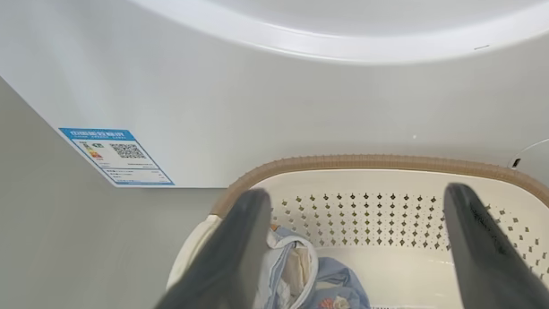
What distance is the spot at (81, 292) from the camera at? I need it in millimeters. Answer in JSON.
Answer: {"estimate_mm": 482}
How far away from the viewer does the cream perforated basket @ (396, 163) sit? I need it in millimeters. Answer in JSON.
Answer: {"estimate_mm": 347}
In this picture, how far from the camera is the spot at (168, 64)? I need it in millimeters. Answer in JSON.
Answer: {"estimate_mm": 321}
